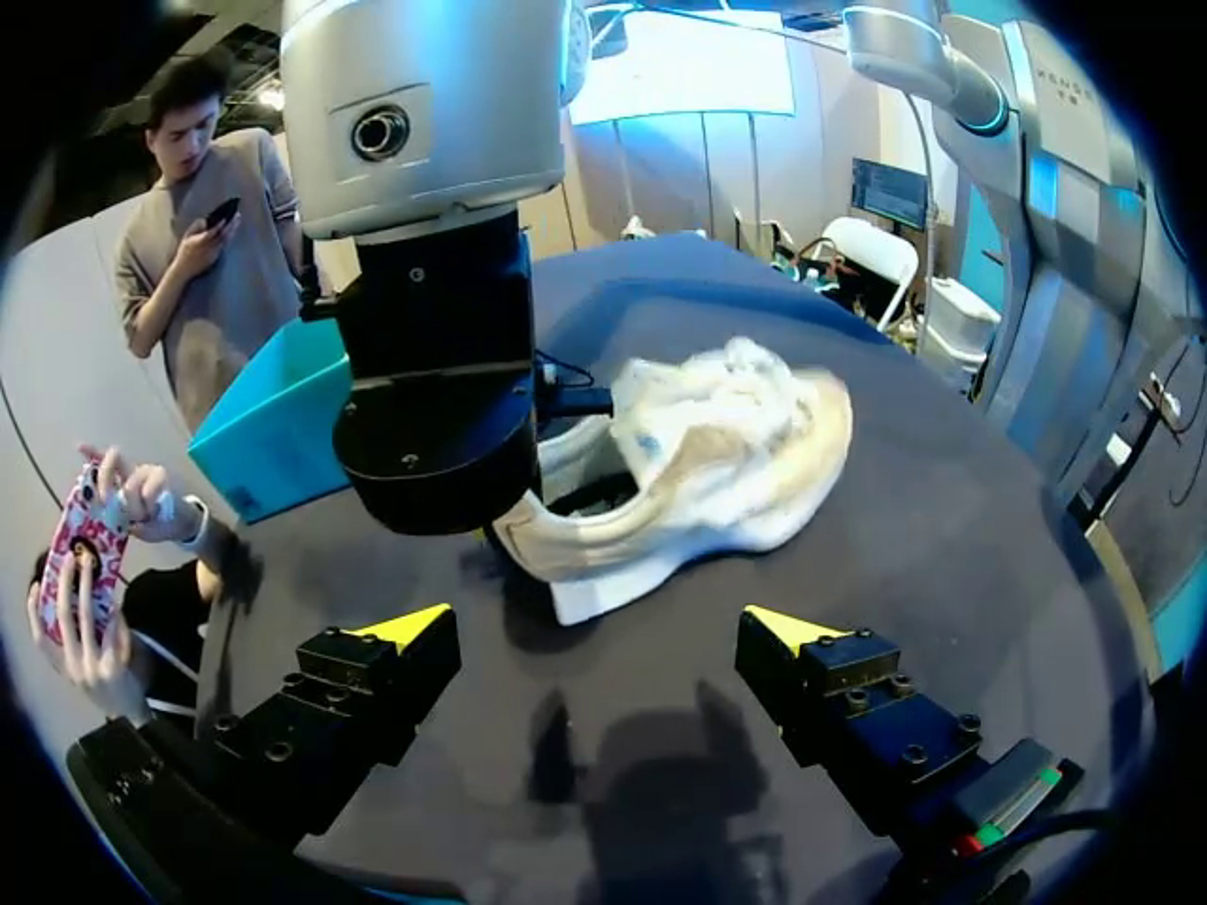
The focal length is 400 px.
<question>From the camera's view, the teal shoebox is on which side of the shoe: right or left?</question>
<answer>Left</answer>
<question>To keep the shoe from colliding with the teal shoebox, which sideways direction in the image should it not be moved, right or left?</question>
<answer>Left</answer>
